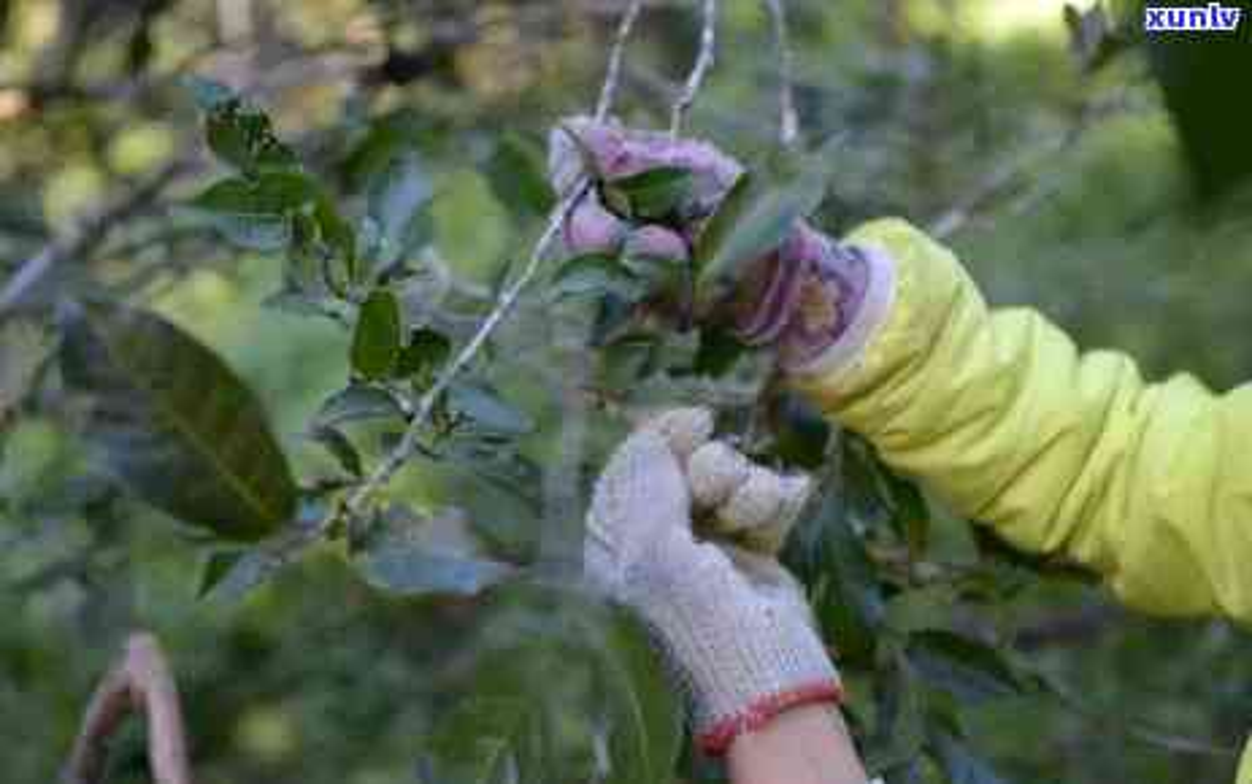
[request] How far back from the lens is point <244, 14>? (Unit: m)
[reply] 2.29 m
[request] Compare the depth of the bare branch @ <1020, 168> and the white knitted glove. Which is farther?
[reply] The bare branch
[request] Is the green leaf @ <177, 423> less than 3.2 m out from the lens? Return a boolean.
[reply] True
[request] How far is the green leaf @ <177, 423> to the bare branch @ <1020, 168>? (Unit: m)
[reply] 1.04 m
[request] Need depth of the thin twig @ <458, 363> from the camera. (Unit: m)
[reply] 1.37 m
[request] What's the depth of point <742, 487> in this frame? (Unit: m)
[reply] 1.50 m
